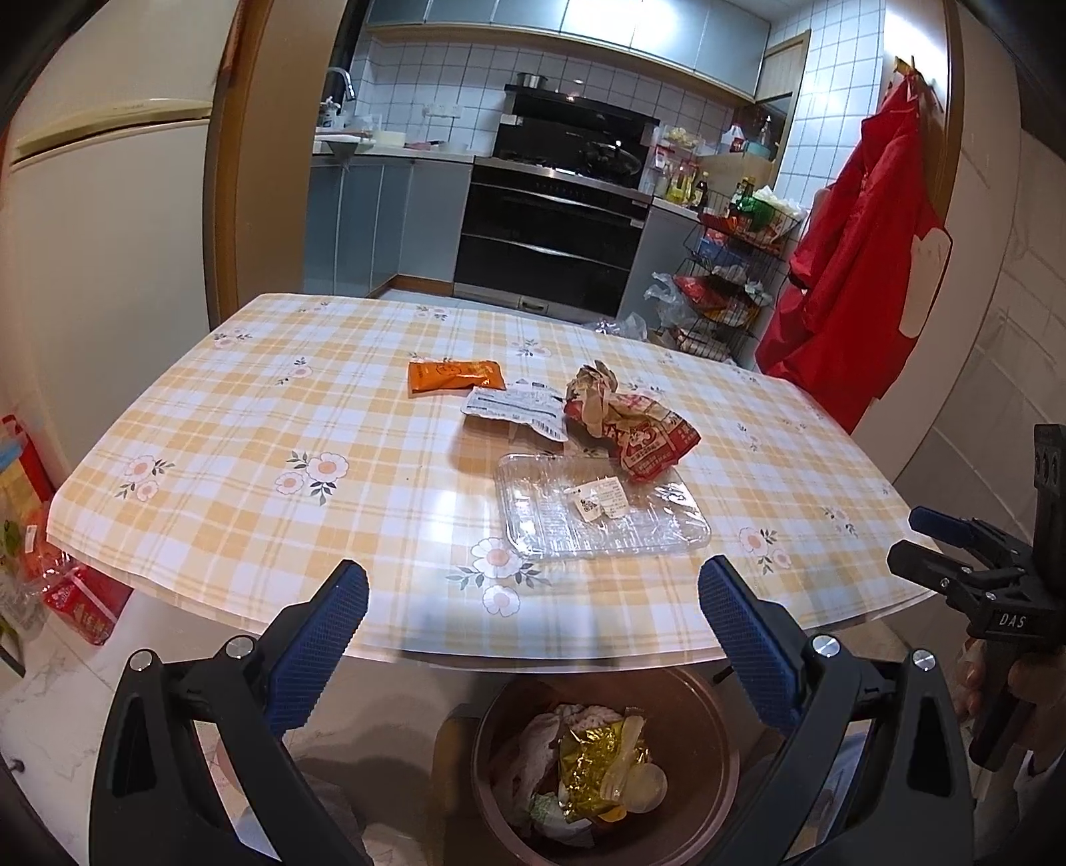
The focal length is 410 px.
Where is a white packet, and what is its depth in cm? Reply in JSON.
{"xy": [516, 410], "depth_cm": 41.2}
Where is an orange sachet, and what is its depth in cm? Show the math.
Position in the image: (455, 376)
Opposite edges: (408, 377), (502, 376)
Size in pixels = √((502 − 408)² + (377 − 376)²) = 94 px
Real size ≈ 11.5 cm
Distance = focal length × real size / size in pixels = 410 × 11.5 / 94 = 50.2 cm
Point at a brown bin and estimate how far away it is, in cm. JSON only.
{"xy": [720, 753], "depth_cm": 29.2}
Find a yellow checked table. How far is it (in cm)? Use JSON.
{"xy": [266, 466], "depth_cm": 31.6}
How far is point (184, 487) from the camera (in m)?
0.268
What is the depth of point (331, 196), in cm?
108.6
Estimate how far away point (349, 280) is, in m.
1.470
